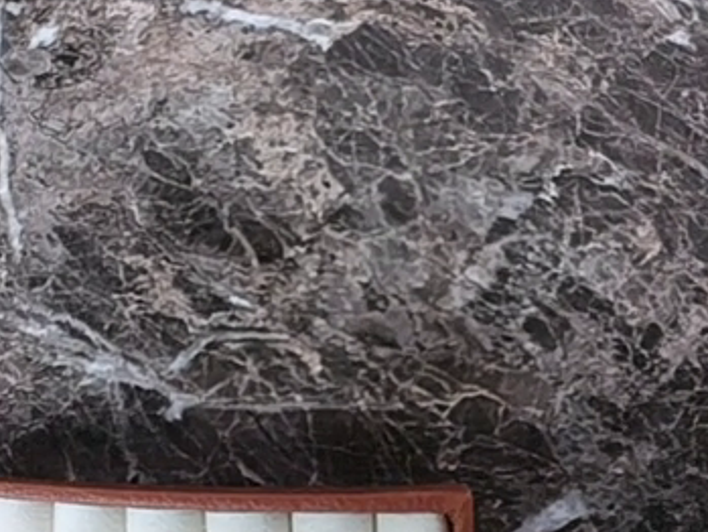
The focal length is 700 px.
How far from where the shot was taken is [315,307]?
0.140 metres

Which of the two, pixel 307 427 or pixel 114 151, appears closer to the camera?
pixel 307 427

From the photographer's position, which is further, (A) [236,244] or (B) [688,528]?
(A) [236,244]

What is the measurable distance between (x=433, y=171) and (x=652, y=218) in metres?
0.048

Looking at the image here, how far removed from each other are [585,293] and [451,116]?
4.8 centimetres

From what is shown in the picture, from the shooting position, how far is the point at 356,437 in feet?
0.433

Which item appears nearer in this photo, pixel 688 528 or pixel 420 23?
pixel 688 528

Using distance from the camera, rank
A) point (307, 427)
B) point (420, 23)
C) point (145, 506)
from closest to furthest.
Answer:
point (145, 506) < point (307, 427) < point (420, 23)

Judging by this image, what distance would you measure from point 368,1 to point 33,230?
0.096 m

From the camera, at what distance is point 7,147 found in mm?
161

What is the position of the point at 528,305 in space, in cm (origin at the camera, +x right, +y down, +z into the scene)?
(3.5, 0.8, 13.5)

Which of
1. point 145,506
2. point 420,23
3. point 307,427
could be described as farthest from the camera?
point 420,23

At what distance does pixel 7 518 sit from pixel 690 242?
14.7cm

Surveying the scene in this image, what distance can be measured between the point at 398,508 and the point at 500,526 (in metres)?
0.030

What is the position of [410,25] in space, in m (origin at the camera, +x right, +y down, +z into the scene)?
(0.013, -0.056, 0.156)

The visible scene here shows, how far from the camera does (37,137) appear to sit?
16.0 cm

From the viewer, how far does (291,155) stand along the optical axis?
150 mm

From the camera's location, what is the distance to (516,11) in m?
0.154

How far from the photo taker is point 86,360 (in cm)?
14.3

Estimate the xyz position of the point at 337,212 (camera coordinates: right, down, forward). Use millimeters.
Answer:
(-3, -11, 145)

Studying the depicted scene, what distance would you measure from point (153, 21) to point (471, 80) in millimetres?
81

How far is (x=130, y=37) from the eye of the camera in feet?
0.541

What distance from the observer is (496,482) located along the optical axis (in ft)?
0.415
